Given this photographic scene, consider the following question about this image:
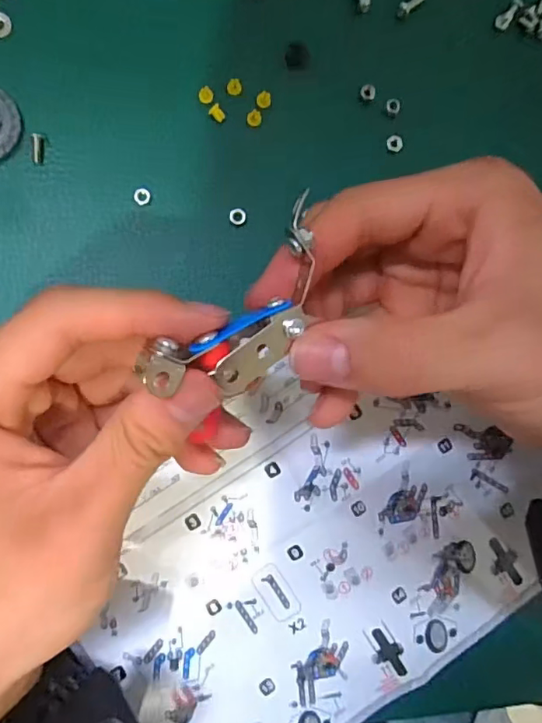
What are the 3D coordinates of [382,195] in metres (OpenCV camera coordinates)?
(0.035, -0.052, 0.167)

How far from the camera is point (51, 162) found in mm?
226

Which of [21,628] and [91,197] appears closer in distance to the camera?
[21,628]

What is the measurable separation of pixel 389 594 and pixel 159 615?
99 mm

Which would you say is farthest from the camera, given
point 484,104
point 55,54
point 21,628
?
point 484,104

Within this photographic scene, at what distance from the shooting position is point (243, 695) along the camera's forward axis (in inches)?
9.33

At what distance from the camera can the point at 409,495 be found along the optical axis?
244 mm

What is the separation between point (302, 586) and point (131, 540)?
0.251 ft

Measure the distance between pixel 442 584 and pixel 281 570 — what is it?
7.2 centimetres

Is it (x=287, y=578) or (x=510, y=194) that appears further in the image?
(x=287, y=578)

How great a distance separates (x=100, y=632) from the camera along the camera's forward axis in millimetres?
228

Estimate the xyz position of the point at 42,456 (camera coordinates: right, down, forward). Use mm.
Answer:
(-67, 28, 157)

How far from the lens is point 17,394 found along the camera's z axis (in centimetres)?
14.7

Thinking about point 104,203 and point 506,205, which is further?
point 104,203

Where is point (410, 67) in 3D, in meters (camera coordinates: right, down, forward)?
(0.065, -0.137, 0.246)

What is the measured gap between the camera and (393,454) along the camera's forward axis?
0.243m

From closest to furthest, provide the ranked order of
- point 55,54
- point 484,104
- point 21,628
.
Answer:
point 21,628, point 55,54, point 484,104

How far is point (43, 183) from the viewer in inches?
8.86

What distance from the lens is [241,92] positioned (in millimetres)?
236

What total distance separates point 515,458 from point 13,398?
8.41 inches

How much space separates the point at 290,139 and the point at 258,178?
0.023 m

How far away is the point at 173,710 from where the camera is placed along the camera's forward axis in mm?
232

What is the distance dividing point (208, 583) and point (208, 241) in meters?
0.147
